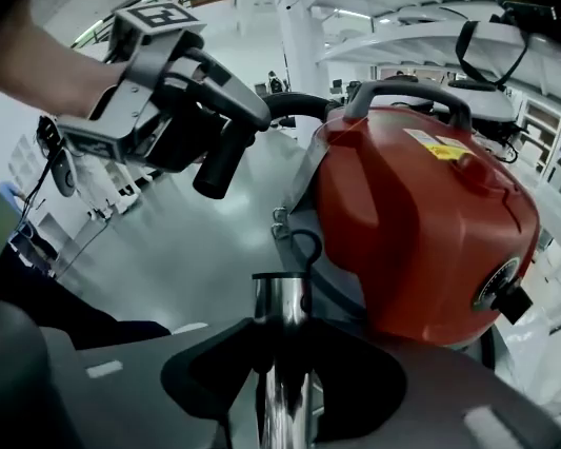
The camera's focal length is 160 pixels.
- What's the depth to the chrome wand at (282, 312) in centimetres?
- roughly 8.2 centimeters
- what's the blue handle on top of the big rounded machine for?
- the handle on top is dark grey or black, not blue, and it looks like it's for carrying.
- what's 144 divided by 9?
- 16
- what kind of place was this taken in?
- a bright indoor workshop or lab
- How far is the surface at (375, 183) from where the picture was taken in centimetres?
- roughly 9.2 centimeters
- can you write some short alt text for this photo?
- a gripper camera's view of a shiny metal tube, with a bulky machine and a hand-worn device behind it.
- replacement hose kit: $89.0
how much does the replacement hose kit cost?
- $89.0
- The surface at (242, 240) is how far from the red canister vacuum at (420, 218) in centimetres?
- roughly 63.0 centimeters
